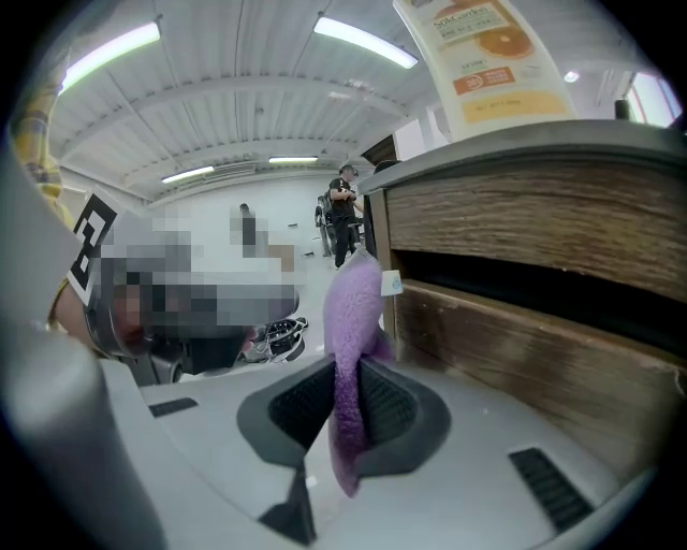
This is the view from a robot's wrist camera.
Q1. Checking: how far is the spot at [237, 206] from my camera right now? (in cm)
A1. Around 373 centimeters.

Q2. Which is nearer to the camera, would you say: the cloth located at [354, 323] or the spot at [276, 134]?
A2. Closer: the cloth located at [354, 323]

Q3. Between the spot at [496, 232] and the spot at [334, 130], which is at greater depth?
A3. I'd go with the spot at [334, 130].

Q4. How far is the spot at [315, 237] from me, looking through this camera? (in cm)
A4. Maybe 503 centimeters.

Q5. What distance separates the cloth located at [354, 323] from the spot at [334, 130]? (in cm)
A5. About 429 centimeters apart.

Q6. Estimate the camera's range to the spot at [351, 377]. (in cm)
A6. It's 10 centimeters away.

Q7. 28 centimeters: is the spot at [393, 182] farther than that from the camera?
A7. Nope

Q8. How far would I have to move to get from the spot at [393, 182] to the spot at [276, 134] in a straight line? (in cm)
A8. I get 406 centimeters.

